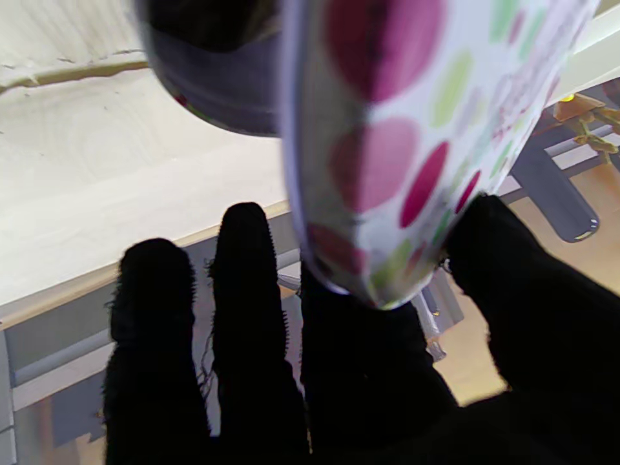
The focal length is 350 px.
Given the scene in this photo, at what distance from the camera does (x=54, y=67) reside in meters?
0.156

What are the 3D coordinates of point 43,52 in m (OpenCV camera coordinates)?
(-0.105, -0.071, 0.147)

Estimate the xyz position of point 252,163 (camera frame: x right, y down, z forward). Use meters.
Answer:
(-0.053, -0.065, 0.337)

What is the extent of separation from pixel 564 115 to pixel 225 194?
1.960 ft

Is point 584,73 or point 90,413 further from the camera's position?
point 90,413

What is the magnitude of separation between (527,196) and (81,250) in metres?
0.590

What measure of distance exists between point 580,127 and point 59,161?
28.69 inches

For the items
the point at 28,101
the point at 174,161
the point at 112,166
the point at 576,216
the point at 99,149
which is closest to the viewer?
the point at 28,101

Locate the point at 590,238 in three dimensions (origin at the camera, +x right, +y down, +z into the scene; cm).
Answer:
(42.6, 0.9, 49.8)

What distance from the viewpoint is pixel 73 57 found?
0.154m

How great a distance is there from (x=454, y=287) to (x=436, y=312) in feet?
0.144

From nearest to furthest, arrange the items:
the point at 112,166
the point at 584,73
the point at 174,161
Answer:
the point at 112,166 < the point at 174,161 < the point at 584,73

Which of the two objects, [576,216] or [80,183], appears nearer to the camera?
[80,183]

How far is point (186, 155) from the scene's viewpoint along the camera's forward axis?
272 millimetres

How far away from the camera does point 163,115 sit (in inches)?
8.51

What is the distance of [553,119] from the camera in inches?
22.76

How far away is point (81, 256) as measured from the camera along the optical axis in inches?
15.42

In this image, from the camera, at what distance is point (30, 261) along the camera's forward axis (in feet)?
1.141

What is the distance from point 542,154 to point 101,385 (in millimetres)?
703

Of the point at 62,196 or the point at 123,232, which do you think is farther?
the point at 123,232

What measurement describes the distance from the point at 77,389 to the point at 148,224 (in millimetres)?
217

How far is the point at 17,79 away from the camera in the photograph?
0.154 meters

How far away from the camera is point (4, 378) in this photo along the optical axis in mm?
437
